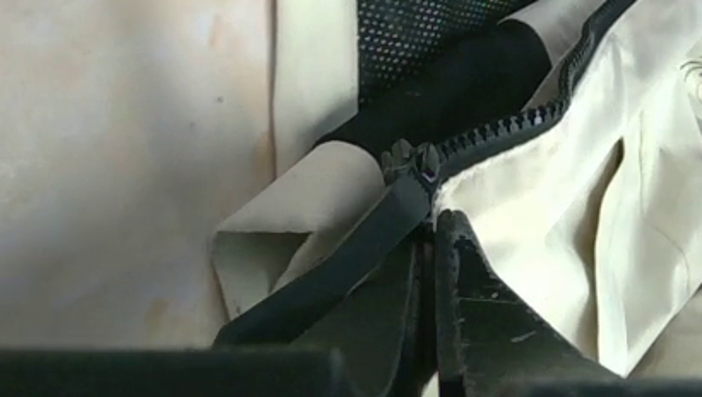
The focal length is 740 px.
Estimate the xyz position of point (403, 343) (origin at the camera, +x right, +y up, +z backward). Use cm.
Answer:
(0.6, -1.6, -8.5)

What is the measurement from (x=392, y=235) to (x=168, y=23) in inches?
2.11

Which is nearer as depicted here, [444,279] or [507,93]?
[444,279]

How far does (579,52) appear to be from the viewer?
0.245 metres

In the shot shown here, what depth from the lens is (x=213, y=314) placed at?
14.3 cm

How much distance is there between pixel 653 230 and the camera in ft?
1.138

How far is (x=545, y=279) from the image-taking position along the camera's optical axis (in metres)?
0.241

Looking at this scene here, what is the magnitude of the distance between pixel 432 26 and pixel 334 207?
78 millimetres

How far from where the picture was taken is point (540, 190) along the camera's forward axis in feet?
0.712

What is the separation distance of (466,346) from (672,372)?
0.302 m

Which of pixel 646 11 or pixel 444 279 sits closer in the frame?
pixel 444 279

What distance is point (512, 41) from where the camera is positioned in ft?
0.741

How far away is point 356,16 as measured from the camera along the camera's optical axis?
6.76 inches

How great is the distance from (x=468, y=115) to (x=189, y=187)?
0.294 feet

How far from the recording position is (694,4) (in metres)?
0.323

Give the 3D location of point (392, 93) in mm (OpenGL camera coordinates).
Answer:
(11, 26, -182)

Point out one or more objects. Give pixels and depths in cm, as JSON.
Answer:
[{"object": "slider", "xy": [408, 161], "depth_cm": 14.8}]

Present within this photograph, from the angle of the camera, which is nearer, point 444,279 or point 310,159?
point 444,279
